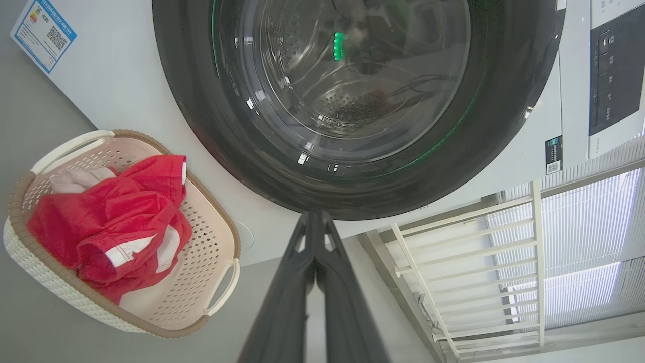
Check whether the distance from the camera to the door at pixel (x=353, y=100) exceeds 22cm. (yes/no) Yes
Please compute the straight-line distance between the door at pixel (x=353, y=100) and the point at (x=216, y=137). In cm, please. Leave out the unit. 22.6
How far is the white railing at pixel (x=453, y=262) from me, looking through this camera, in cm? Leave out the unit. 185.8
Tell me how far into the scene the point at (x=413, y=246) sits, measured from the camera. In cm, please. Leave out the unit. 191.0
